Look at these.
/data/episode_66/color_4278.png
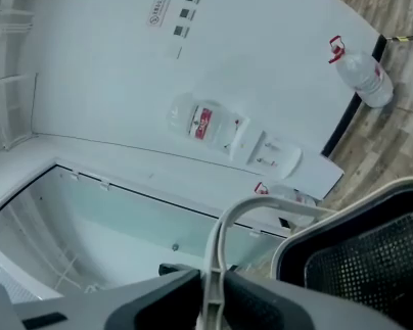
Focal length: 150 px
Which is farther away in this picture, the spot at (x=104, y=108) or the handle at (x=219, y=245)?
the spot at (x=104, y=108)
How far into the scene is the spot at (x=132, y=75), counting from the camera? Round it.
103 cm
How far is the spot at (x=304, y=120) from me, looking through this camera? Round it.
101 cm
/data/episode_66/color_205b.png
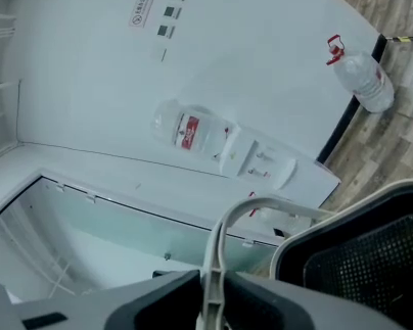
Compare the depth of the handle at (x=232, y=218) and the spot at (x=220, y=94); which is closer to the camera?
the handle at (x=232, y=218)
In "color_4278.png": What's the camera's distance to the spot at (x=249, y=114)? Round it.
106 cm
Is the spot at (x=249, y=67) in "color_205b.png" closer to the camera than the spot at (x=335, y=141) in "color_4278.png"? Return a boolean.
true
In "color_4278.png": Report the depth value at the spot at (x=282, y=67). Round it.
89 cm
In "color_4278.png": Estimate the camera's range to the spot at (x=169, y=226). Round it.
133 cm
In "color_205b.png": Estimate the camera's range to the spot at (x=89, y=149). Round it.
116 cm
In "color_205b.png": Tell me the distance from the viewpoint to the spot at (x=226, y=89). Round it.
93 cm
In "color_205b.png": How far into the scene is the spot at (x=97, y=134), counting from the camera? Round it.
110 cm
